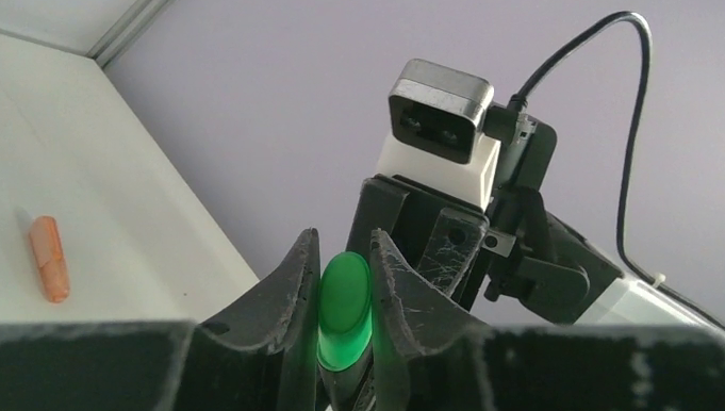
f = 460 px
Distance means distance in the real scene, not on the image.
Give an estimate of the distance between the spot at pixel 260,166 and the spot at pixel 161,159. Answer: Best guess: 6.2in.
what is distance between the spot at pixel 335,177 and the spot at pixel 464,99 Answer: 22.1in or so.
Camera-wise, the spot at pixel 296,213 or the spot at pixel 101,191, which is closer? Answer: The spot at pixel 101,191 is closer to the camera.
